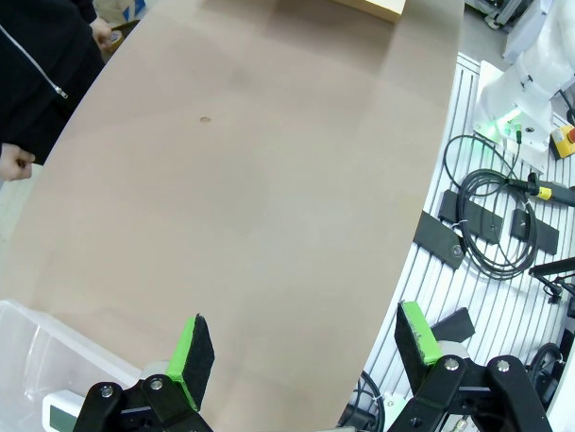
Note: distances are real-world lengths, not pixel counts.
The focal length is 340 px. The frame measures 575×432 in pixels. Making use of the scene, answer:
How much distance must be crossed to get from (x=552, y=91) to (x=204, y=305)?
75.8cm

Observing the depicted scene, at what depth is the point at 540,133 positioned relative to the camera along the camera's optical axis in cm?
63.7

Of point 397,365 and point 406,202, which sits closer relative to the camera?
point 406,202

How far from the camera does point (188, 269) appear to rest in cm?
45.1

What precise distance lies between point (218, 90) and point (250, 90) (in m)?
0.052

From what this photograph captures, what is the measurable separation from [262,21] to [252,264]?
431 millimetres

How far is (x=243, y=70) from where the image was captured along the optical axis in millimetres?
527

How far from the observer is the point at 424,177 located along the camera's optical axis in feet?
1.637

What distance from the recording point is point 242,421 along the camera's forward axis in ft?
1.335

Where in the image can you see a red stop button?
[573,133]

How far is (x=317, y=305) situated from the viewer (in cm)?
44.9

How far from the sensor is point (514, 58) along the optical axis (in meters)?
1.628

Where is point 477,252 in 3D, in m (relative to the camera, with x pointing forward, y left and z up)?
(0.591, -0.368, -0.070)

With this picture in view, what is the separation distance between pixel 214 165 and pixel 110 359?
304mm

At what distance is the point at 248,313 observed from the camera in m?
0.442

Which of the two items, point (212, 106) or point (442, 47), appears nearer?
point (212, 106)

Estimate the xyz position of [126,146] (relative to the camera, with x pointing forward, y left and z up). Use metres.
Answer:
(0.488, 0.252, 0.110)

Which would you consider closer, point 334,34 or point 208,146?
point 208,146
